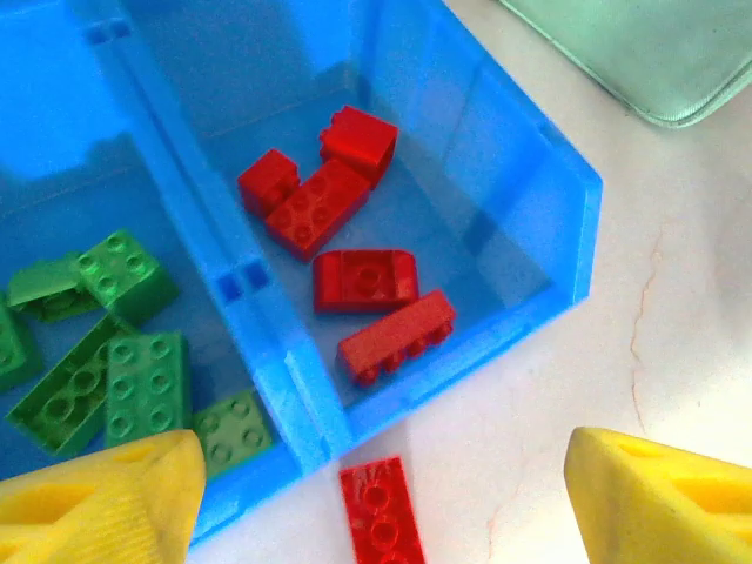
- Let's figure out how wide the red studded plastic brick near <354, 281> is. [centimeters]
- It measures about 3.5 cm.
- Camera distance of the red studded plastic brick near <354, 281> in centimeters?
- It's 26.3 cm away.
- Work out which of the long translucent blue plastic tray and the red lego near <374, 488> is closer to the camera.
- Pretty sure it's the long translucent blue plastic tray.
- What is the longest dimension of the red studded plastic brick near <354, 281> in centimeters?
- Somewhere around 5.9 cm.
